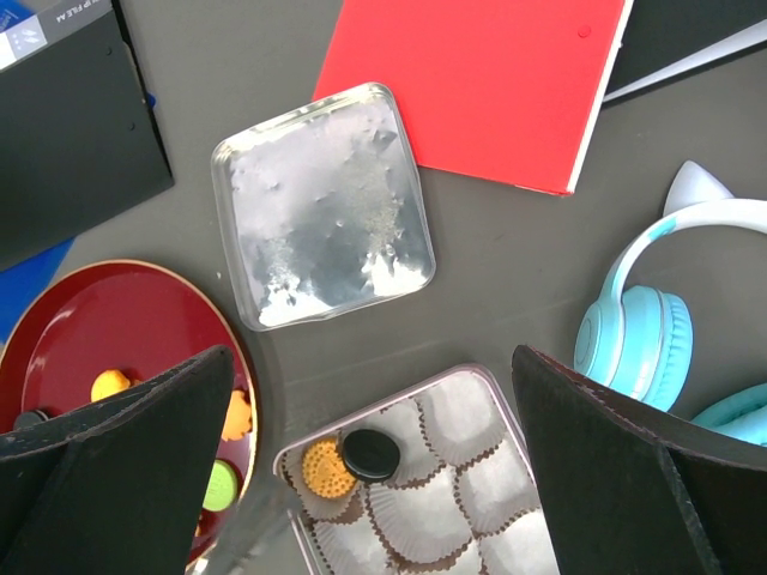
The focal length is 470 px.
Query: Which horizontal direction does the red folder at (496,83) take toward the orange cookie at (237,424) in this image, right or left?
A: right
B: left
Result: B
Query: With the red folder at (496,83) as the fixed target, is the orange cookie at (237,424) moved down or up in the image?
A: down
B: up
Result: B
